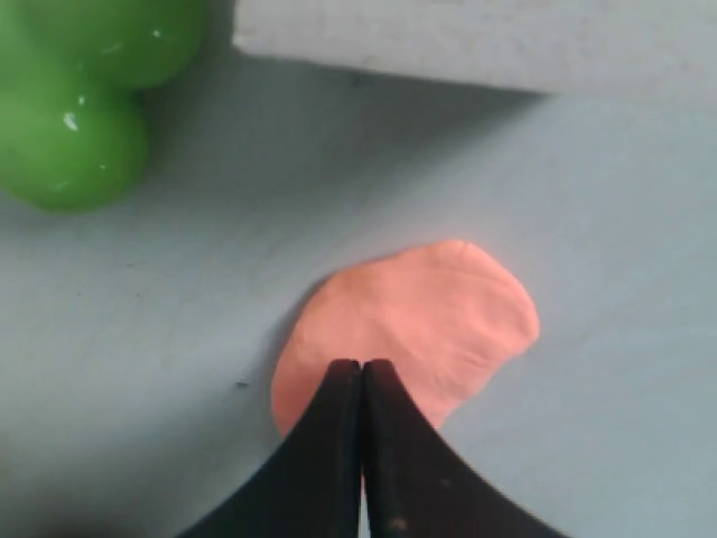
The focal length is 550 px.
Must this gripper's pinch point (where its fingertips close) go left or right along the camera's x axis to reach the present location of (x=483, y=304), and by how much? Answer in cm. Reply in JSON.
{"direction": "right", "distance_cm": 2.7}

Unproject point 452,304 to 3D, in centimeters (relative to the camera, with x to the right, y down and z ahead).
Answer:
(2.2, 1.3, 12.6)

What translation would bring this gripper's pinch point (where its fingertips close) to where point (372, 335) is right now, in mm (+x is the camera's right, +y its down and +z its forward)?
(2, -13, 11)

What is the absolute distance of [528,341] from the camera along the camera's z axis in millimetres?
128

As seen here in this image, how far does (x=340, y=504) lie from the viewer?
0.07m

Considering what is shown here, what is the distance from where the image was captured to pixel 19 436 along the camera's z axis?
162mm

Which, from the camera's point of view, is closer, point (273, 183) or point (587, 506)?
point (273, 183)

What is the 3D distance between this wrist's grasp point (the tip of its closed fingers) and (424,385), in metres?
0.02

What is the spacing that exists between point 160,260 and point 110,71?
51 millimetres

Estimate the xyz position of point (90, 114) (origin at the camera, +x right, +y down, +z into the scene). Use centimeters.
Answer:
(-5.0, -2.5, 10.5)

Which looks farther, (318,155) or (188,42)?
(318,155)

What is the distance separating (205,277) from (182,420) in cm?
4.6

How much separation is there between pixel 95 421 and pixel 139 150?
0.09 meters

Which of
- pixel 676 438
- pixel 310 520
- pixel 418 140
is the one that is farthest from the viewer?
pixel 676 438

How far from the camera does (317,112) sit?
0.407ft

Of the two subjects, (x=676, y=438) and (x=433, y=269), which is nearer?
(x=433, y=269)

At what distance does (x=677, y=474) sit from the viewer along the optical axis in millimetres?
155

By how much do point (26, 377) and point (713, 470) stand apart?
19.2 centimetres

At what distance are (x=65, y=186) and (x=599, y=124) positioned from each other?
11.2 cm

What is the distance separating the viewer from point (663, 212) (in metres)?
0.13

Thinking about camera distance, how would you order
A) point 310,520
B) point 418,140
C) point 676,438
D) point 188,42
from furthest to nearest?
point 676,438 → point 418,140 → point 188,42 → point 310,520

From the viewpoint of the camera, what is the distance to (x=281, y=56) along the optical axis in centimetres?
6.2

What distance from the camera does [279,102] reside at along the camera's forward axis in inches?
4.87

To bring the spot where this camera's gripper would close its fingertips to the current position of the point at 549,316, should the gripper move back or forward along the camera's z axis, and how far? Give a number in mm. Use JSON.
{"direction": "forward", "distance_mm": 19}

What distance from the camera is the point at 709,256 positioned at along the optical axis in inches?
5.16

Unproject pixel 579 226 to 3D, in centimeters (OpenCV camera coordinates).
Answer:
(5.2, -0.5, 13.0)

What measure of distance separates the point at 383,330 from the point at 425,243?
0.91 inches
